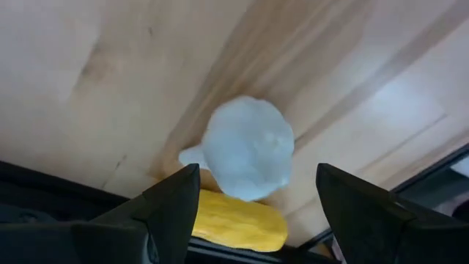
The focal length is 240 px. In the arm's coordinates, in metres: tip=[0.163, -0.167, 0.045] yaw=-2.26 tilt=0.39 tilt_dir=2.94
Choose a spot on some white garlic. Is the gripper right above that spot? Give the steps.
White garlic: pixel (249, 158)
Where the gripper would land: (252, 156)
Offset right in the image: about -0.001 m
Offset up in the image: about -0.002 m
Image right, in the arm's axes = (cos(yaw), sin(yaw)) = (cos(-2.26), sin(-2.26)) = (-0.636, -0.772)
Image up, in the arm's axes = (-sin(yaw), cos(yaw)) = (0.772, -0.636)
Move = offset right * image right + offset up * image up = -0.001 * (-0.636, -0.772) + (-0.002) * (0.772, -0.636) = (-0.001, 0.002) m
Goal = tip + move = (0.163, -0.167) + (-0.001, 0.002) = (0.162, -0.165) m
Length of the move = sqrt((-0.001)^2 + 0.002^2) = 0.002 m
Lined up (within 0.02 m)? 0.002 < 0.02, so yes
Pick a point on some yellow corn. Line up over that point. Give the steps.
Yellow corn: pixel (234, 219)
Where the gripper would land: (252, 156)
Offset right in the image: about -0.007 m
Offset up in the image: about -0.081 m
Image right, in the arm's axes = (cos(yaw), sin(yaw)) = (cos(-2.26), sin(-2.26)) = (-0.636, -0.772)
Image up, in the arm's axes = (-sin(yaw), cos(yaw)) = (0.772, -0.636)
Move = offset right * image right + offset up * image up = -0.007 * (-0.636, -0.772) + (-0.081) * (0.772, -0.636) = (-0.058, 0.057) m
Goal = tip + move = (0.163, -0.167) + (-0.058, 0.057) = (0.105, -0.110) m
Length of the move = sqrt((-0.058)^2 + 0.057^2) = 0.081 m
Lined up before moving (within 0.02 m)? 0.081 >= 0.02, so no
